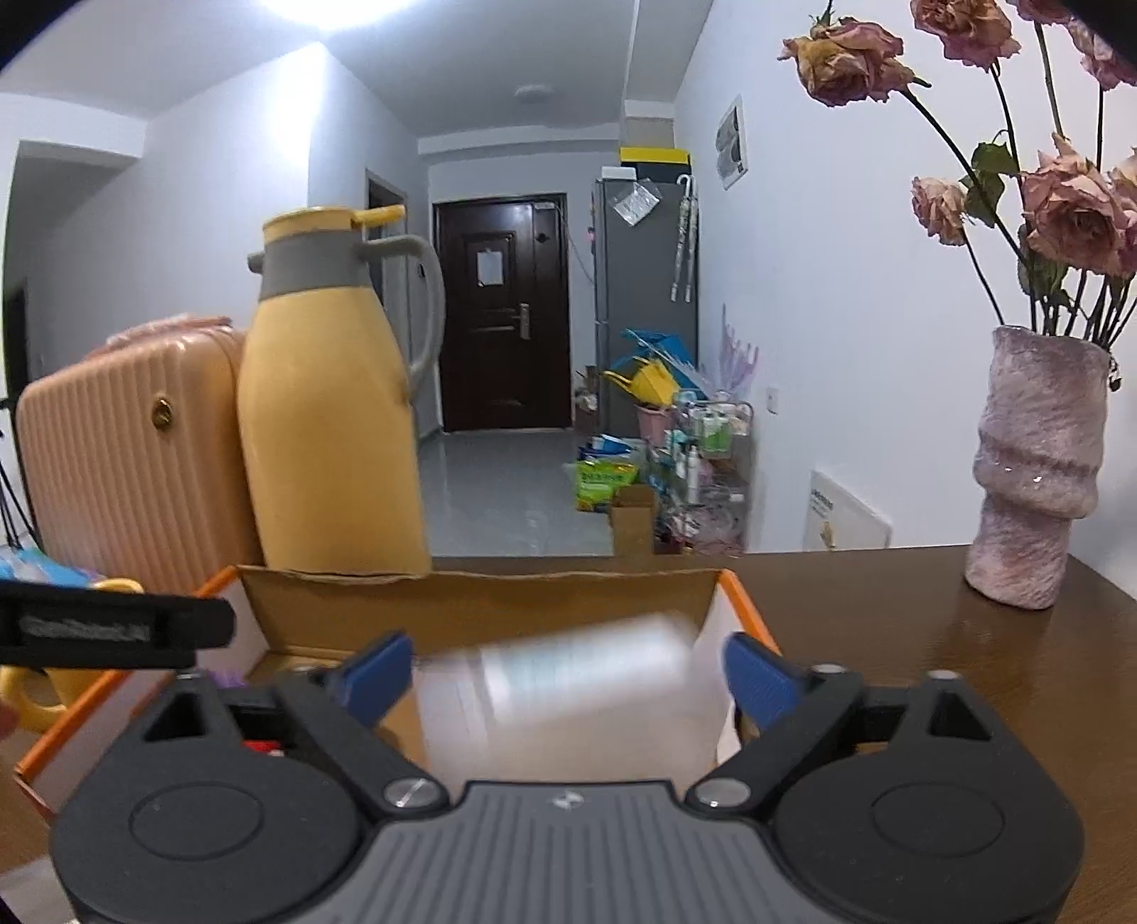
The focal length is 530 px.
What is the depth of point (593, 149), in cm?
371.7
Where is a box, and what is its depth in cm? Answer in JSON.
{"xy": [633, 505], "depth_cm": 210.2}
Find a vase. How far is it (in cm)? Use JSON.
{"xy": [1004, 563], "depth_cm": 34.8}
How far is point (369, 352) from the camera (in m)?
0.339
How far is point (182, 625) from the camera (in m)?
0.126
